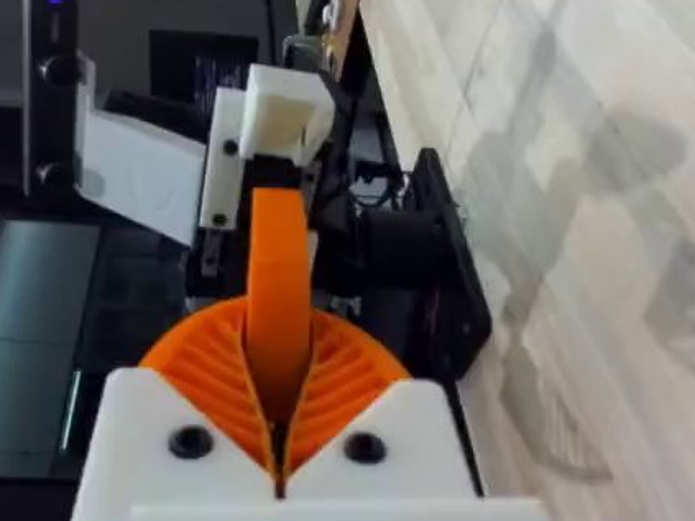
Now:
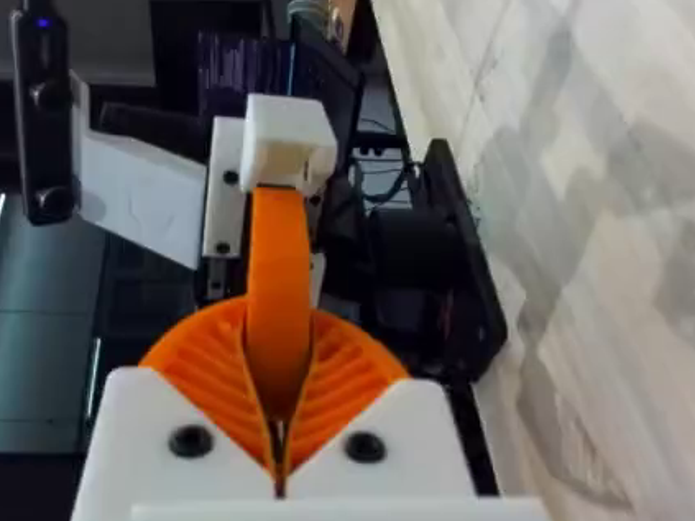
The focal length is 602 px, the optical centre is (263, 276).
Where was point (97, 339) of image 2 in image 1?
[77, 370]
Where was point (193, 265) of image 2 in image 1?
[188, 241]
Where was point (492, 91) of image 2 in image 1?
[479, 98]
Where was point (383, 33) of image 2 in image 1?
[376, 56]
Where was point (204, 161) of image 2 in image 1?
[204, 139]
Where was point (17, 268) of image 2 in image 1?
[0, 294]
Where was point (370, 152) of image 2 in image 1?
[360, 179]
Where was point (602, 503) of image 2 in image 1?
[582, 478]
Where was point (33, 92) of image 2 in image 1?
[41, 68]
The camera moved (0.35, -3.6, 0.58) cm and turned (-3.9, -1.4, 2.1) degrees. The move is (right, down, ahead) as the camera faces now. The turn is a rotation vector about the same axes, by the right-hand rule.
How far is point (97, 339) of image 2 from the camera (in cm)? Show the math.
Match in image 1: (77, 370)
Lens distortion: small
Corrected for the turn = (77, 370) rotated by (3.9, 1.4, -2.1) degrees = (97, 334)
Parallax in y = 334 - 339 = -5 px, too small to triangulate
Depth ≈ 341.7 cm
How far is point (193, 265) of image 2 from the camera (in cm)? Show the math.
Match in image 1: (188, 241)
Lens distortion: small
Corrected for the turn = (188, 241) rotated by (3.9, 1.4, -2.1) degrees = (200, 202)
Parallax in y = 202 - 265 = -63 px
Pixels from centre = 202 - 276 = -74 px
Depth = (focal length × move down - pixels from centre × move ahead) / parallax = (602 × (-3.6) - (-74) × 0.58) / (-63) = (-2167.2 - (-42.92)) / (-63) = -2124.28 / (-63) = 33.7 cm
